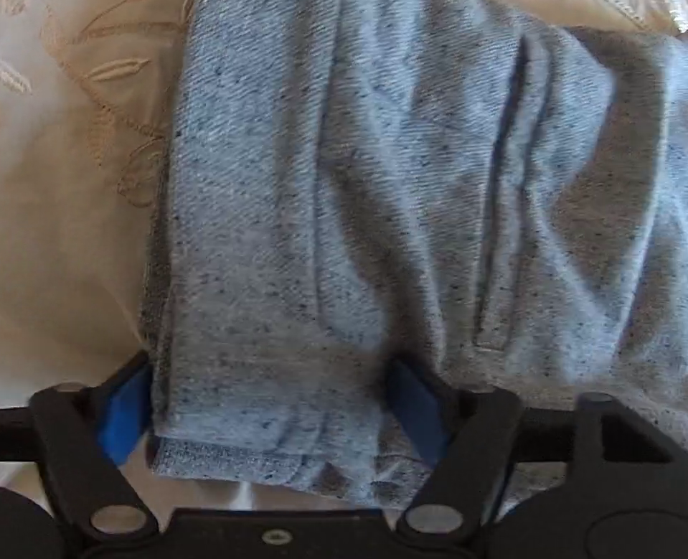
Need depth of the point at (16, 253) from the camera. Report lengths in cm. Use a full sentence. The depth of the point at (16, 253) is 11.9 centimeters.
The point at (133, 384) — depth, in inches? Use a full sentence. From the viewpoint of this photo, the point at (133, 384) is 4.2 inches away.
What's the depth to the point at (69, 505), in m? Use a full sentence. Measured from the camera, the point at (69, 505) is 0.060 meters away.
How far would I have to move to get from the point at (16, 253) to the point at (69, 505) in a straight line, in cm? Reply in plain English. Straight-line distance, the point at (16, 253) to the point at (69, 505): 8.5 centimeters.
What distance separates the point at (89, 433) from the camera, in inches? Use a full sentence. Seen from the camera, the point at (89, 433) lies at a depth of 3.1 inches.
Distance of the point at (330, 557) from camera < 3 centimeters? No
